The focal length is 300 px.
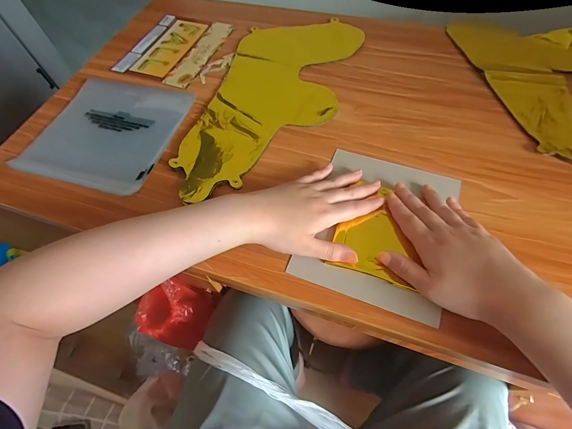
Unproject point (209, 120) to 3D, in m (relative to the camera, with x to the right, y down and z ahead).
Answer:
(-0.114, -0.140, 0.454)

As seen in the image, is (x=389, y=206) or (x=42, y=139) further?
(x=42, y=139)

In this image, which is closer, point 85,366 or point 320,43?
point 320,43

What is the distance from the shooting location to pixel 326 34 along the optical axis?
546mm

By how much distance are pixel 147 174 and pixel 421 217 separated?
13.88 inches

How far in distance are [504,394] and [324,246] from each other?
41.2cm

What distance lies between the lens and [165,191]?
0.411m

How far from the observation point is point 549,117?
0.420 meters

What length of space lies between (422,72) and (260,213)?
1.239ft

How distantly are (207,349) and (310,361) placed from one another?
51.8cm

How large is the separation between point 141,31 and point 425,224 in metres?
0.627

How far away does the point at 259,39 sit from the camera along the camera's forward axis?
21.81 inches

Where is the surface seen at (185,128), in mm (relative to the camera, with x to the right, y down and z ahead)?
(-153, -130, 460)

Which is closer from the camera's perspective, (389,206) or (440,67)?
(389,206)

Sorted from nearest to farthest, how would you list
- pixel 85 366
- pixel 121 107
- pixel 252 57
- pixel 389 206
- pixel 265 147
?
pixel 389 206 → pixel 265 147 → pixel 121 107 → pixel 252 57 → pixel 85 366

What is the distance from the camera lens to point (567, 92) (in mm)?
435

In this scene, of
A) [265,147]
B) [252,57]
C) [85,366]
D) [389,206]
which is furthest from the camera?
[85,366]

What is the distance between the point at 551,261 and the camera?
1.076 ft

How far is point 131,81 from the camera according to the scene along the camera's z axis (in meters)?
0.512

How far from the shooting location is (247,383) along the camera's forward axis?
46.8 cm

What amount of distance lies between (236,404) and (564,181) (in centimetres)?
53.0

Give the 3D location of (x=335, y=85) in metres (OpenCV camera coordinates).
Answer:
(0.080, -0.207, 0.487)

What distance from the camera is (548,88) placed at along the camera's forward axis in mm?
444
